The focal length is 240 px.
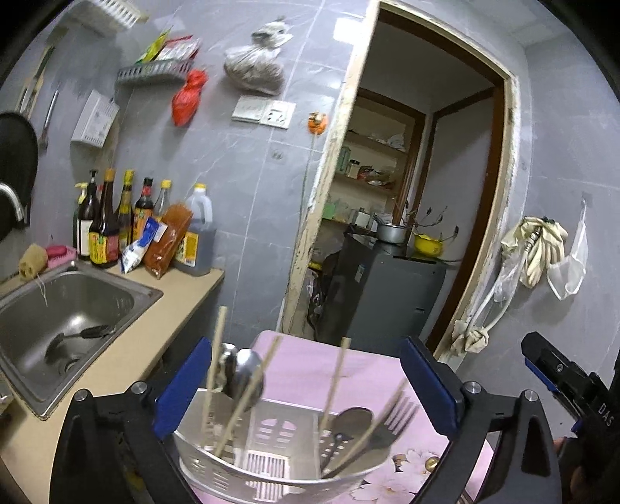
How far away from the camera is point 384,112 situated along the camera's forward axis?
1681 millimetres

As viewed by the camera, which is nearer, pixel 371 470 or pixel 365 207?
pixel 371 470

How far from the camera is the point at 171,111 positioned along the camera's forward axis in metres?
0.544

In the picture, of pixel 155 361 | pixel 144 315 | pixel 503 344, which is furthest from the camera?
pixel 503 344

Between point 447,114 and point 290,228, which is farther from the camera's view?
point 447,114

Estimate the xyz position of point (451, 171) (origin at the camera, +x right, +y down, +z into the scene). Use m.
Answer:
(0.964, -0.655, 1.277)

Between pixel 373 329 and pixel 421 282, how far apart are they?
363 millimetres

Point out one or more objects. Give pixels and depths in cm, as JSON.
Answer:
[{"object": "perforated silver metal utensil caddy", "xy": [271, 461], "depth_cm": 20.5}]

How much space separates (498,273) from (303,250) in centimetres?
77.8

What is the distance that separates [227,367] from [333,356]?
0.317 m

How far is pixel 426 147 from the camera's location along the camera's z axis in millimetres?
1613

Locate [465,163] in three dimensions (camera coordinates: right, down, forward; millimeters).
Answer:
(980, -657, 1116)

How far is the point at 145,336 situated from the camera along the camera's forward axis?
33.9 cm

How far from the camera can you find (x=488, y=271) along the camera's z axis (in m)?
0.753

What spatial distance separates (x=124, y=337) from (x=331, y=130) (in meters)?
0.711

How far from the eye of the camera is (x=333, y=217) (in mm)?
1929

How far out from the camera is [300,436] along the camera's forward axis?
7.52 inches

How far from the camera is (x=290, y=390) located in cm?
33.8
